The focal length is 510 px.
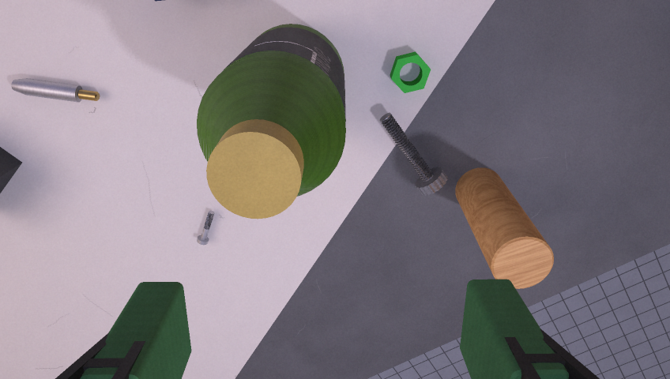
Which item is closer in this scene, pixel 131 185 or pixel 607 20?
pixel 607 20

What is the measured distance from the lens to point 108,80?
0.294 meters

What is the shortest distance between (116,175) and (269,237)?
0.104m

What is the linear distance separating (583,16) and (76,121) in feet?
0.974

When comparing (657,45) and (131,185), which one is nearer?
(657,45)

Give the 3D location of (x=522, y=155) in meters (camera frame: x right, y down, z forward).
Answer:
(0.115, -0.021, 0.310)

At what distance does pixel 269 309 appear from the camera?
361 millimetres

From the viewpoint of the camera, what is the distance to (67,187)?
0.323 m

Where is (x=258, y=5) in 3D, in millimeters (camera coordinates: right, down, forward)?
(-41, -100, 275)

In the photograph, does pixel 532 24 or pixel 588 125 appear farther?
pixel 588 125

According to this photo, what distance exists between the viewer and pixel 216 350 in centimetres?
37.8

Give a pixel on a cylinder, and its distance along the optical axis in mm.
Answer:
(503, 229), 247 mm

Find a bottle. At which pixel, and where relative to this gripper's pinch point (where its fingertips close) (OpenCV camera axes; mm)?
[273,121], offset (-19, -49, 65)

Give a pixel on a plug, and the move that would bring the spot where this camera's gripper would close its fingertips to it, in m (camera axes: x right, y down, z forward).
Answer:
(53,90), offset (-0.158, -0.083, 0.181)

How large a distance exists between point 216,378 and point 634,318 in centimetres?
141.5

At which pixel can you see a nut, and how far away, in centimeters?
(418, 80), 28.4 centimeters

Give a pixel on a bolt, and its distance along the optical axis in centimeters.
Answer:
(426, 174), 30.2 centimeters

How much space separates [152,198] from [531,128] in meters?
0.240

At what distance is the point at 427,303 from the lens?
35.8 cm

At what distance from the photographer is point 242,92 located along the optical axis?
0.586 ft

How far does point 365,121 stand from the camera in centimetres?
30.2

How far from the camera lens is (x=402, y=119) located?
0.301 metres
